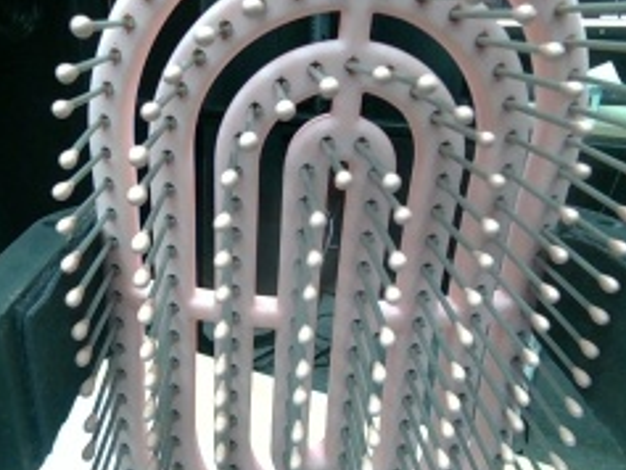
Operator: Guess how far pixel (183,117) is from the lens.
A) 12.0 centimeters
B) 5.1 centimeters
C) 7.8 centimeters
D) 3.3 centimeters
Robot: C
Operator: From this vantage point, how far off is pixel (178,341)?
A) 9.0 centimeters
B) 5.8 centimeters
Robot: A
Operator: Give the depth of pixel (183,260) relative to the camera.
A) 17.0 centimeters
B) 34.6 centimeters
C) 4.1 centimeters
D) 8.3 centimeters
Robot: D
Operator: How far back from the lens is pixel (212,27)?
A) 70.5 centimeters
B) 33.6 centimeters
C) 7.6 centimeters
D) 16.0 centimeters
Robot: C
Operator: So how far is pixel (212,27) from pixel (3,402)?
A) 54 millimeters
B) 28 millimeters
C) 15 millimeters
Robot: A
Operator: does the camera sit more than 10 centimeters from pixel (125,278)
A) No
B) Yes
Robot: A
